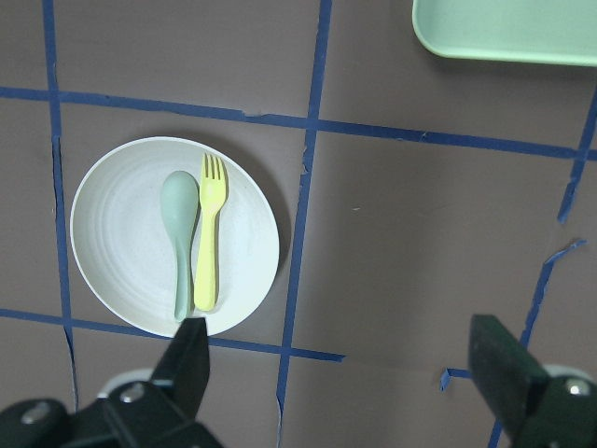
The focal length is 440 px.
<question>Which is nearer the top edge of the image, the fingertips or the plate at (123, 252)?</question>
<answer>The plate at (123, 252) is closer to the top edge than the fingertips.</answer>
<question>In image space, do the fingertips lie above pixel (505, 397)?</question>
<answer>Yes.</answer>
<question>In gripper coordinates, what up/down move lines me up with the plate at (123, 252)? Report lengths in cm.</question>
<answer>It's 4.7 cm down in the gripper's frame.</answer>
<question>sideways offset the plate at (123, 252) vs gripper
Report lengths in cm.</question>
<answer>Probably 19.8 cm left.</answer>
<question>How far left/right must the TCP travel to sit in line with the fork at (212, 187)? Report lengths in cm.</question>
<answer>Maybe 10.3 cm left.</answer>
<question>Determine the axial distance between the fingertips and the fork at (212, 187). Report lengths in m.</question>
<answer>About 0.248 m, forward only.</answer>
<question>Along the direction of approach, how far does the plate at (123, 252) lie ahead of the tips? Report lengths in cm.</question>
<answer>About 26.5 cm, forward only.</answer>
